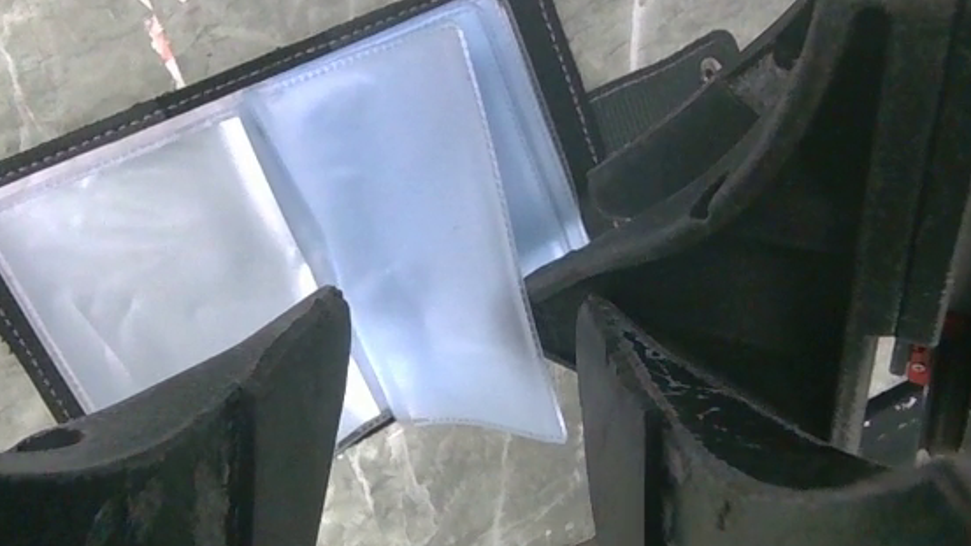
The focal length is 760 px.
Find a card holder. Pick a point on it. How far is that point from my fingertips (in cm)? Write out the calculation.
Where the fingertips would meet: pixel (461, 304), depth: about 14.9 cm
Card holder: pixel (362, 167), depth: about 18.8 cm
Forward = object depth - fingertip depth = 18.8 - 14.9 = 3.9 cm
Right of the fingertips: about -2.6 cm
Down from the fingertips: about -2.9 cm
Total distance = sqrt(forward^2 + right^2 + down^2) = sqrt(3.9^2 + (-2.6)^2 + (-2.9)^2) = 5.5 cm
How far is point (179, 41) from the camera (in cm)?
18.1
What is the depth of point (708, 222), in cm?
11.0
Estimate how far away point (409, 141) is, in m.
0.190
